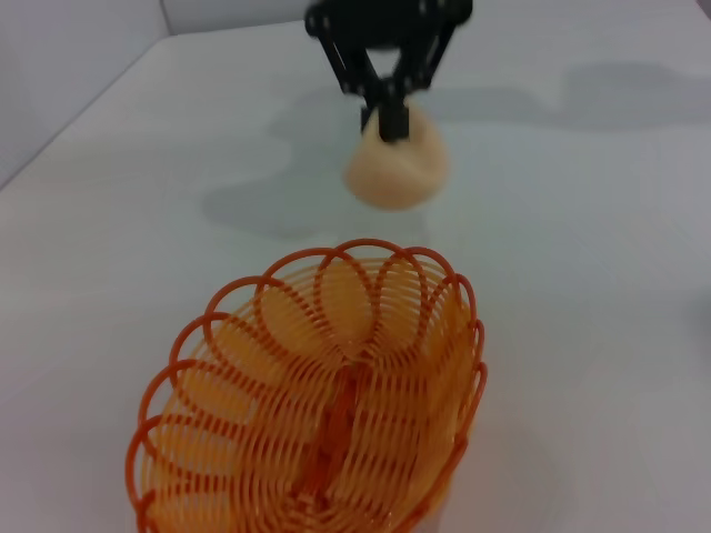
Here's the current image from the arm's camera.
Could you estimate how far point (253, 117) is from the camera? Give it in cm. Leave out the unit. 58.8
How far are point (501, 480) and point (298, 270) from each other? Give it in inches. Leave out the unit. 5.4
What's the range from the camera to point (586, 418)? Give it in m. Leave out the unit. 0.288
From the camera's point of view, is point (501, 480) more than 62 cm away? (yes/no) no
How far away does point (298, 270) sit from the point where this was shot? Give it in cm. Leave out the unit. 34.0
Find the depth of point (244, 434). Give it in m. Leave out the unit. 0.288
